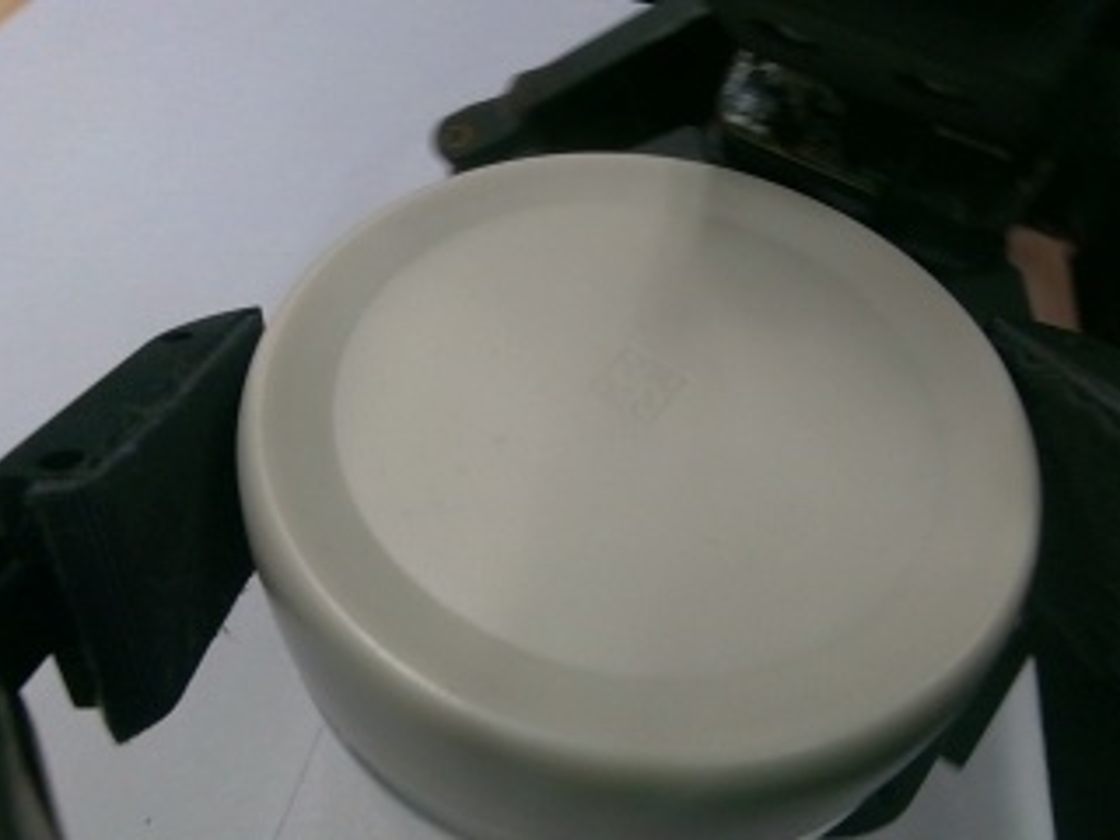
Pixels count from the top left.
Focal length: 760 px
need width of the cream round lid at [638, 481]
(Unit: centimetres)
7.8

